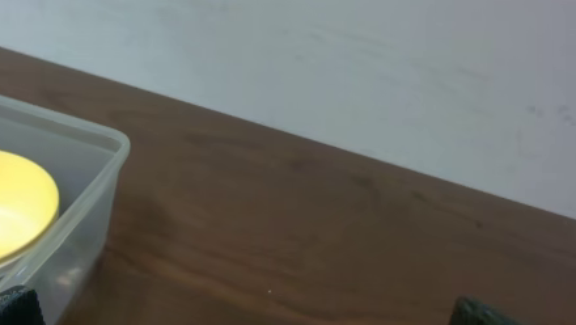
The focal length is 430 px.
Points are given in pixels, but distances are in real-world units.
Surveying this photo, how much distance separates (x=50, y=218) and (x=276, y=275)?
18.7cm

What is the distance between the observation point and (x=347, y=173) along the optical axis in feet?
1.825

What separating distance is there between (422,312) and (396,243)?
0.299 ft

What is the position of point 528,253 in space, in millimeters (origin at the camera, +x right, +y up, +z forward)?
(273, -105, 517)

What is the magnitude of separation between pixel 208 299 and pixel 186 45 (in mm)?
375

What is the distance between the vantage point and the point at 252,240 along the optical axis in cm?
38.7

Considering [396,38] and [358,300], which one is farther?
[396,38]

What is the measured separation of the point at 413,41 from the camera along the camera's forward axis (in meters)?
0.541

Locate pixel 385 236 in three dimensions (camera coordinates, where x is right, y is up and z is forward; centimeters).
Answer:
(10.0, -7.8, 45.7)

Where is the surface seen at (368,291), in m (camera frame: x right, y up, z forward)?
(0.069, -0.112, 0.376)

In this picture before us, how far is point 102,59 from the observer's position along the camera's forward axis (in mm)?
590

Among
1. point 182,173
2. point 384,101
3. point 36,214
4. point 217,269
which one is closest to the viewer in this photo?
point 36,214

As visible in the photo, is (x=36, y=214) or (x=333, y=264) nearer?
(x=36, y=214)

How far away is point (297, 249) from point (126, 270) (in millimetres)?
157

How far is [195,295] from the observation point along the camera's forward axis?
1.024 feet

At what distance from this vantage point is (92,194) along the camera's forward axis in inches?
8.67

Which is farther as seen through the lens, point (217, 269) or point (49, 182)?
point (217, 269)

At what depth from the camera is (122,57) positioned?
1.918 ft

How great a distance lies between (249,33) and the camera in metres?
0.553

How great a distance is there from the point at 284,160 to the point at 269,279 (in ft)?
0.701

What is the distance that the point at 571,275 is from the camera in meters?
0.502

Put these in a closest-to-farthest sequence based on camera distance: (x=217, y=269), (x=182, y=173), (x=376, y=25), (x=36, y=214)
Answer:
(x=36, y=214) → (x=217, y=269) → (x=182, y=173) → (x=376, y=25)

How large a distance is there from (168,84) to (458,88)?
1.268 ft
